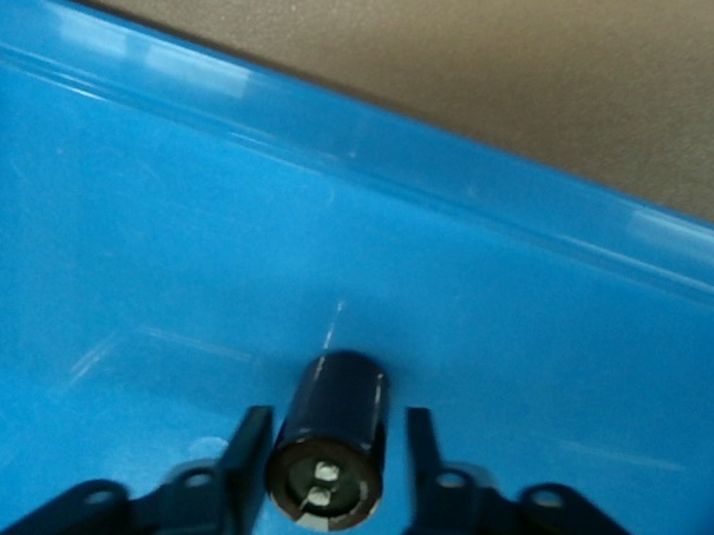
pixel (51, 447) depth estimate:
19.4 centimeters.
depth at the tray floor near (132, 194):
15.6 centimeters.
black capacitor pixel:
(328, 440)
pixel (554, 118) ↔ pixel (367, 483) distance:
10.3 centimeters.
